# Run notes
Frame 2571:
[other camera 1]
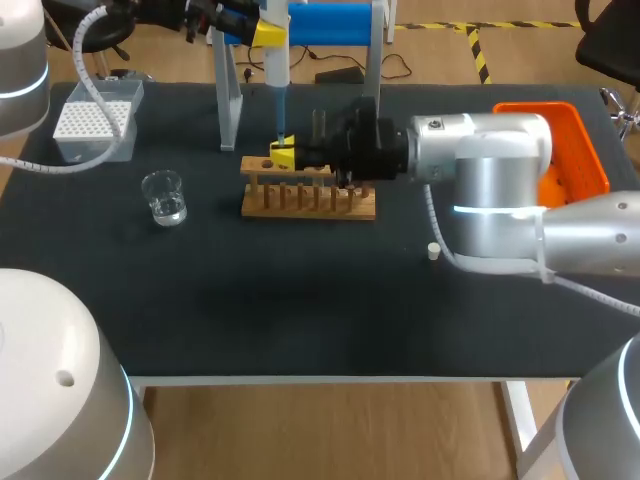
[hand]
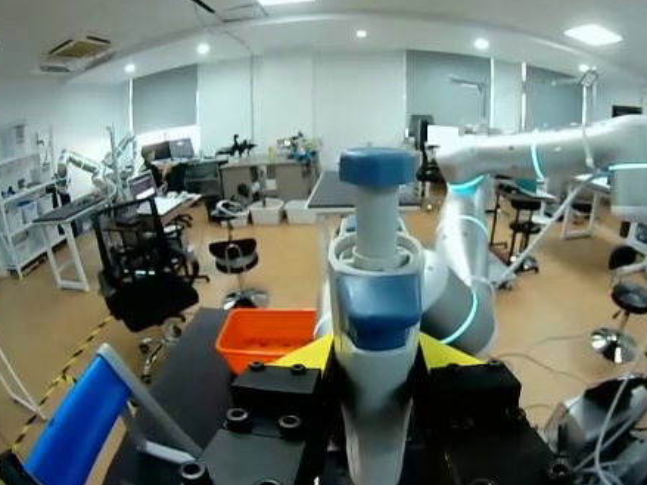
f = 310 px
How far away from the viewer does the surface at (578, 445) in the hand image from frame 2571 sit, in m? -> That's 0.65 m.
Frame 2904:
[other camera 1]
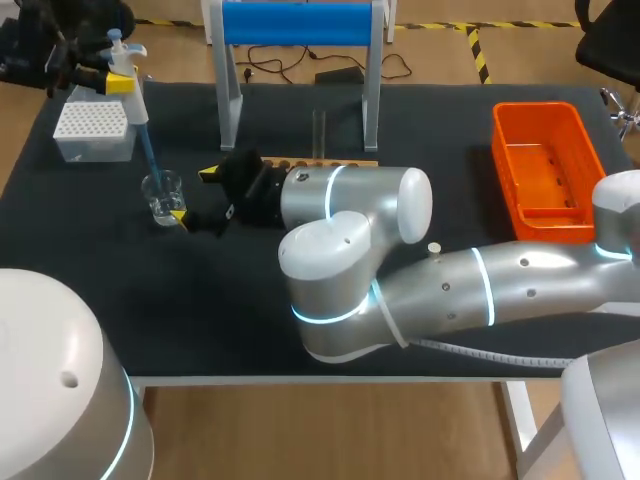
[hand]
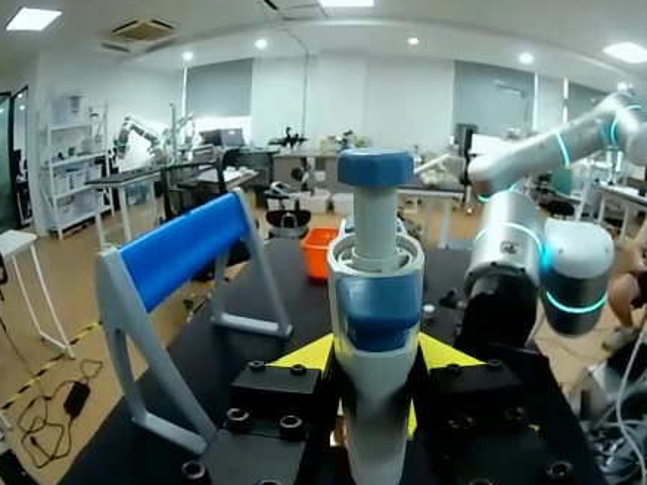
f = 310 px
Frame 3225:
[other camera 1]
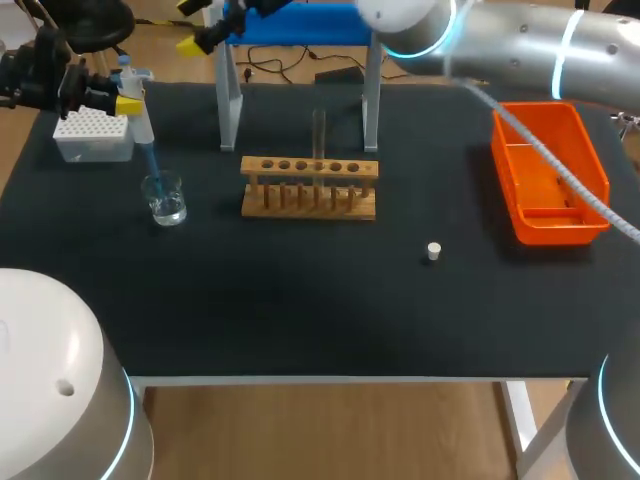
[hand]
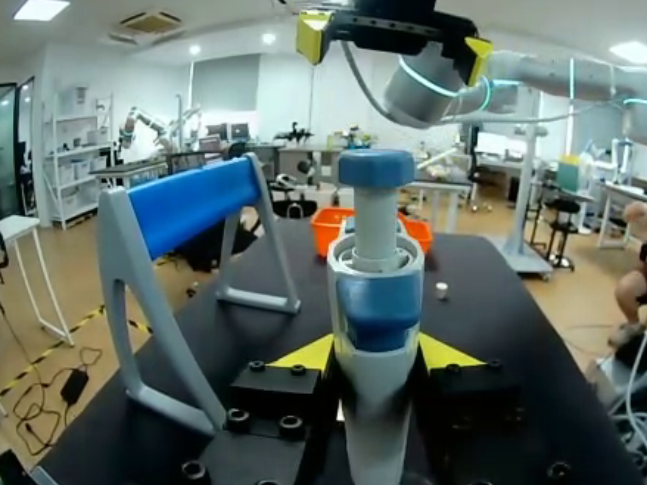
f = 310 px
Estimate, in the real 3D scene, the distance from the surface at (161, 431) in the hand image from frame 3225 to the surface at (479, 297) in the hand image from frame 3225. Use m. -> Close to 0.61 m.
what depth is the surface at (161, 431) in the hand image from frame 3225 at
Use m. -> Roughly 0.29 m.
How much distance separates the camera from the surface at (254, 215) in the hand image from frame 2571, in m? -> I'd say 3.83 m.
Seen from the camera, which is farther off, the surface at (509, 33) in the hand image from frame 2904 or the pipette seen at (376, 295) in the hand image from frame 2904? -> The surface at (509, 33) in the hand image from frame 2904 is further away.
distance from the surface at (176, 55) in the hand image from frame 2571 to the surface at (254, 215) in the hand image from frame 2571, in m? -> About 2.96 m, straight-line.
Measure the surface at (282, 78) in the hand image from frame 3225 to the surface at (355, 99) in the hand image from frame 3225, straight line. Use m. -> Close to 1.48 m.
